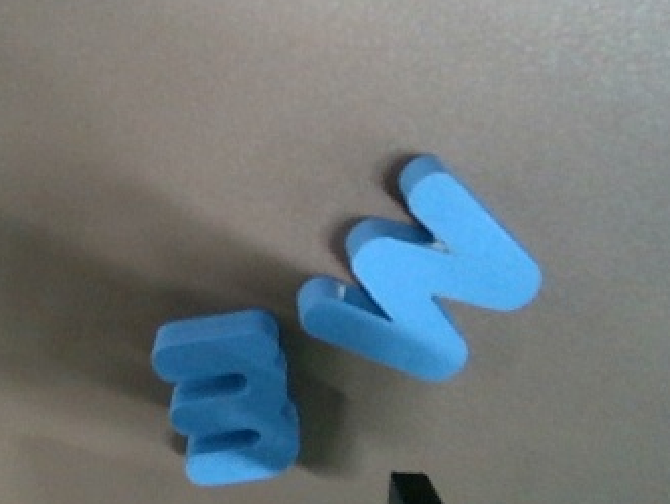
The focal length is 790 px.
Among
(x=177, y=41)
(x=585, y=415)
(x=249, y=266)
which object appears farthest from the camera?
(x=585, y=415)

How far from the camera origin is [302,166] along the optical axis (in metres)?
0.138

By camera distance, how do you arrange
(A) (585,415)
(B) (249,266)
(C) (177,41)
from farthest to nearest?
(A) (585,415) → (B) (249,266) → (C) (177,41)

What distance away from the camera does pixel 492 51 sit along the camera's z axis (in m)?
0.131

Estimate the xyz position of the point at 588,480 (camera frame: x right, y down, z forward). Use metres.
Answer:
(0.053, 0.049, 0.179)

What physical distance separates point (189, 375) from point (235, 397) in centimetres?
1.0

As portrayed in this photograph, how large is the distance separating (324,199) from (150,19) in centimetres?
4.4

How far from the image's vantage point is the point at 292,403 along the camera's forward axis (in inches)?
6.28

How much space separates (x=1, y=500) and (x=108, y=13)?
0.113 metres

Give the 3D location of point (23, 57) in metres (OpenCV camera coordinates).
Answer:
(-0.052, -0.032, 0.124)

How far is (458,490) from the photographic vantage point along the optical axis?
178 millimetres

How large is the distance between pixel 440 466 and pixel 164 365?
6.6 centimetres

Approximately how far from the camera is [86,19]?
0.122 meters

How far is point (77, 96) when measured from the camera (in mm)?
128

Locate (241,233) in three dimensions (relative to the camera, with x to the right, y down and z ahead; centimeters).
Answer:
(-1.7, -0.3, 14.3)

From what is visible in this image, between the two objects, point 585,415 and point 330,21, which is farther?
point 585,415

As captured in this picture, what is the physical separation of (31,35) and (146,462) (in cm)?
9.4

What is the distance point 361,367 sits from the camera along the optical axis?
16.0cm

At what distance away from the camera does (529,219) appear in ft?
0.483

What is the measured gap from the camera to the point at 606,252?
0.497ft

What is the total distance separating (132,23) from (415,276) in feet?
0.214

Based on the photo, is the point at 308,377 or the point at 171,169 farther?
the point at 308,377

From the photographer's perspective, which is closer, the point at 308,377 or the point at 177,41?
the point at 177,41
